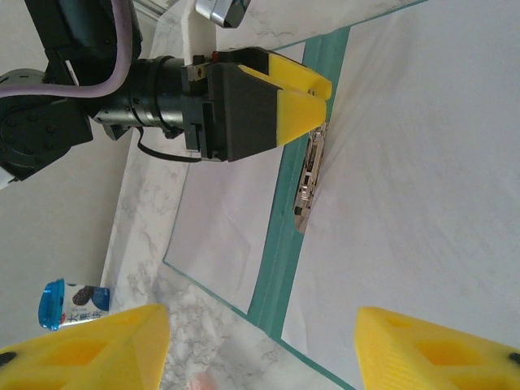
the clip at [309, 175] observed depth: 0.30 m
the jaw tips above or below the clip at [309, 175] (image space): below
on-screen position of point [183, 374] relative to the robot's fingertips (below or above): below
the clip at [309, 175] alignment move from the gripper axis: 0.04 m to the right, 0.03 m down
